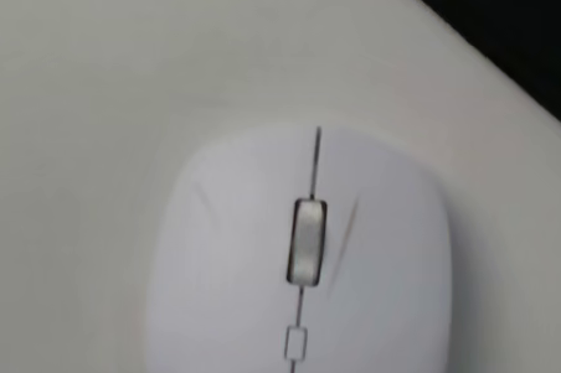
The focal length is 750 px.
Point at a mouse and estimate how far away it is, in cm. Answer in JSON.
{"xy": [299, 299], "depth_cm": 14.9}
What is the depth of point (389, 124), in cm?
16.5
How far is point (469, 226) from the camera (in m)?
0.17
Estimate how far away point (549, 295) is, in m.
0.17
